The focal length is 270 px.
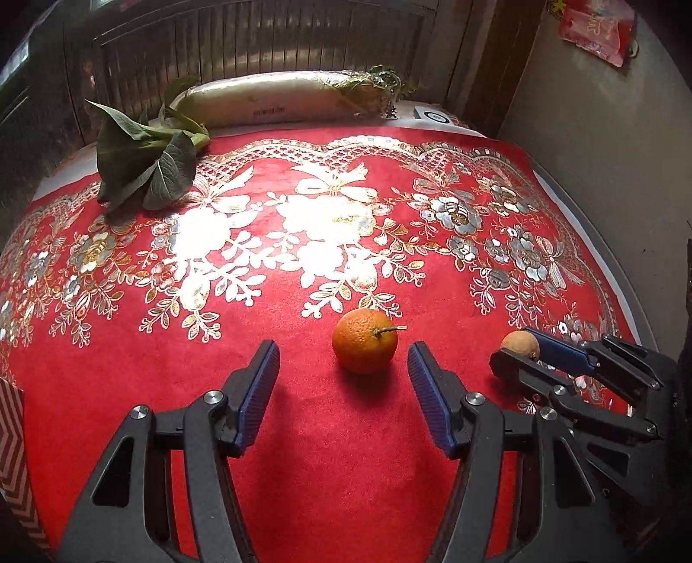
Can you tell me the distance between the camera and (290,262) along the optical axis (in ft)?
0.559

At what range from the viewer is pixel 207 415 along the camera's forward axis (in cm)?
6.5

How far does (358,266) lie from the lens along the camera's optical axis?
0.572ft

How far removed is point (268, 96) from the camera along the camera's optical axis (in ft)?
0.809

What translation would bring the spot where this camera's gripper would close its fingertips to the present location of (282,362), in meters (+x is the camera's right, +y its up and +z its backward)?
(-0.032, -0.007, -0.004)

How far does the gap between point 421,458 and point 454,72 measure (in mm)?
626

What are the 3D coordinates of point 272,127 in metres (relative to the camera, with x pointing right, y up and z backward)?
(-0.084, 0.185, -0.271)

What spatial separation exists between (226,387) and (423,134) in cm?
34.2

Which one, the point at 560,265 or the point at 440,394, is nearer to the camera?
the point at 440,394

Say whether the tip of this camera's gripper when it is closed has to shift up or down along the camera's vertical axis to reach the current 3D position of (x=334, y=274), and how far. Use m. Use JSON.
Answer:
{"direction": "up", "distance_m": 0.040}

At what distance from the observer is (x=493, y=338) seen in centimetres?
15.5

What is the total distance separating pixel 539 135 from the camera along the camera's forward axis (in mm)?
367

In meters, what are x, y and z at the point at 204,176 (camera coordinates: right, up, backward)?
(-0.129, 0.099, -0.212)

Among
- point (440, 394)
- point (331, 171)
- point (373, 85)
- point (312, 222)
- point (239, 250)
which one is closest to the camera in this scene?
point (440, 394)

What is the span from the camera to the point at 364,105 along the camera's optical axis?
280 millimetres

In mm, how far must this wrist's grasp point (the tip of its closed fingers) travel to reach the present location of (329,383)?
18

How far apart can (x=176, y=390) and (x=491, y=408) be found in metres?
0.146

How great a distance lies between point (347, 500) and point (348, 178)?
0.236 metres

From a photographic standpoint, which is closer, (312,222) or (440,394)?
(440,394)

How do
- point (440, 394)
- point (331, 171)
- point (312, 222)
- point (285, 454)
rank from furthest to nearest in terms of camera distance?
point (331, 171)
point (312, 222)
point (285, 454)
point (440, 394)

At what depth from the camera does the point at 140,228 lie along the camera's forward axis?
0.172 metres

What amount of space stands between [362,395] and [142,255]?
0.182m

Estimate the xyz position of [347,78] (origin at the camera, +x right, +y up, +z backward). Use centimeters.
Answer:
(0.5, 24.8, -25.5)

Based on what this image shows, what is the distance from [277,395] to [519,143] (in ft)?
2.069

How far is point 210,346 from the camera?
133mm

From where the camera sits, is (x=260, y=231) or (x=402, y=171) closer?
(x=260, y=231)

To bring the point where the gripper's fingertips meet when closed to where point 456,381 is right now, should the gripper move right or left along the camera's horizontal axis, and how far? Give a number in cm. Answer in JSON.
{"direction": "right", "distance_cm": 4.2}
